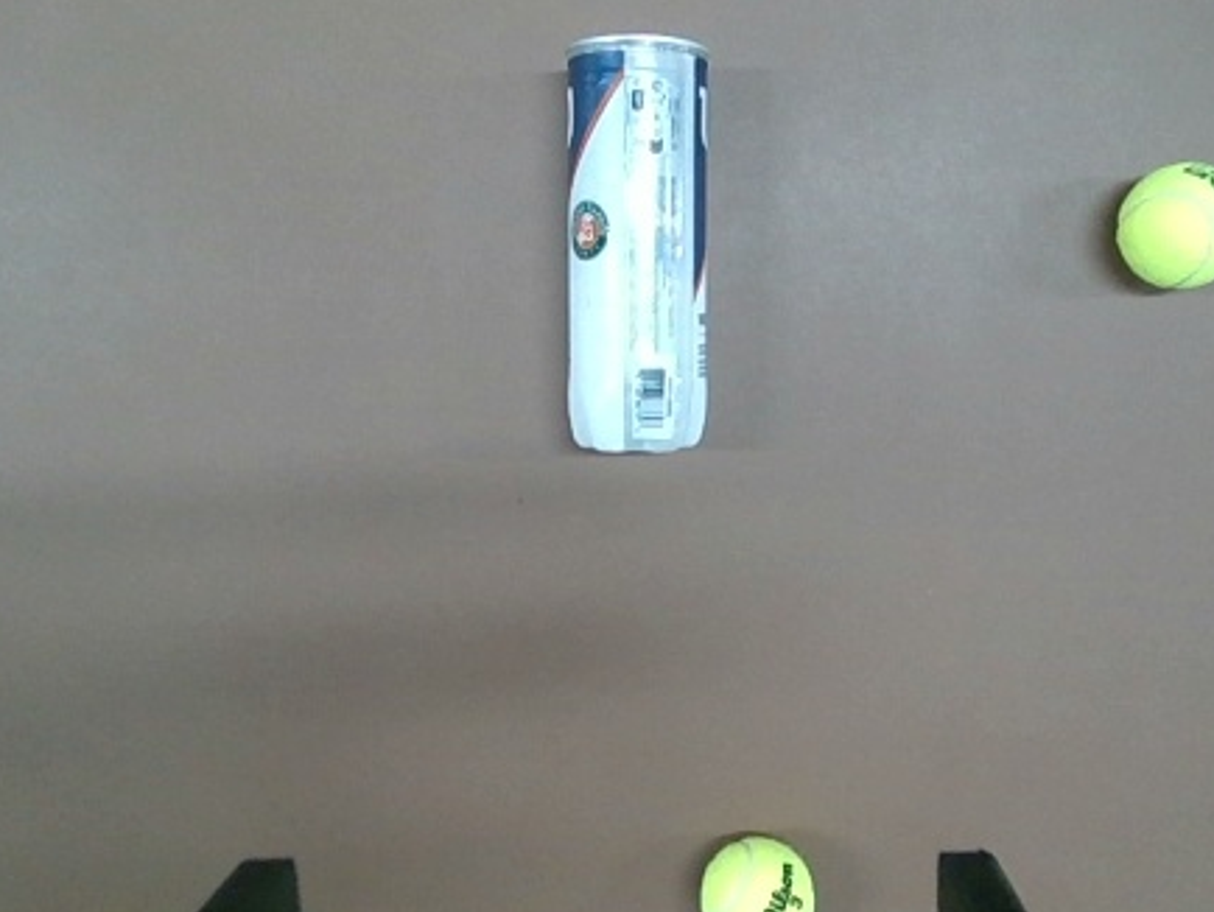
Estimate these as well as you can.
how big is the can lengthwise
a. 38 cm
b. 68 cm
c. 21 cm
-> c
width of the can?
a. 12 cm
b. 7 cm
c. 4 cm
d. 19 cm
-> b
